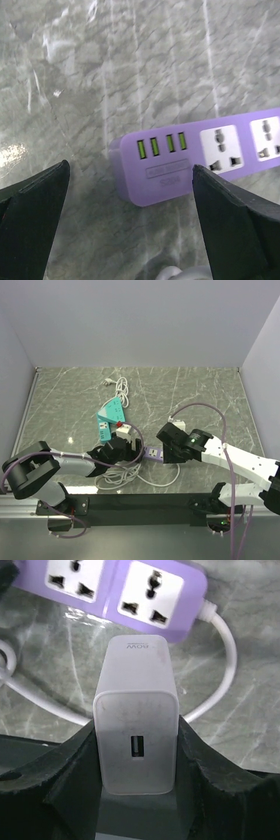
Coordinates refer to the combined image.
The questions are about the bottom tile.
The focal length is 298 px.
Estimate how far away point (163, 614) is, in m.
0.19
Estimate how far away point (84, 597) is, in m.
0.19
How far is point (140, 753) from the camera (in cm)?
11.6
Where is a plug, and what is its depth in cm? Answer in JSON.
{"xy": [133, 695], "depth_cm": 10.5}
